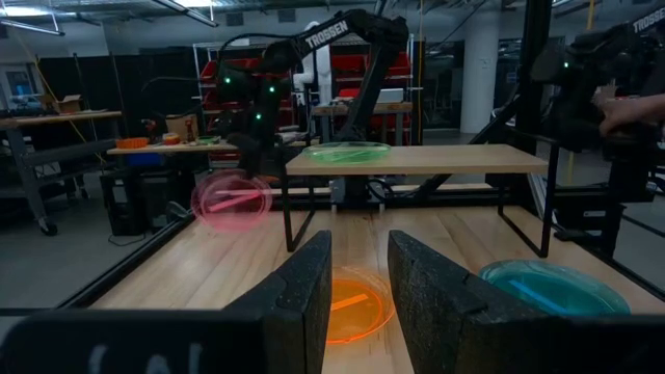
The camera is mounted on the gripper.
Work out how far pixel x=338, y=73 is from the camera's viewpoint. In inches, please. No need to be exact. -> I'd estimate 129 inches.
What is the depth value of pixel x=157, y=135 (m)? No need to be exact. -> 3.44 meters.
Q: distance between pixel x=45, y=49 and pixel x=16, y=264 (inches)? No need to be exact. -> approx 134 inches
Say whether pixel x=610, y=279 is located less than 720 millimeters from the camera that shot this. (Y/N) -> Y.
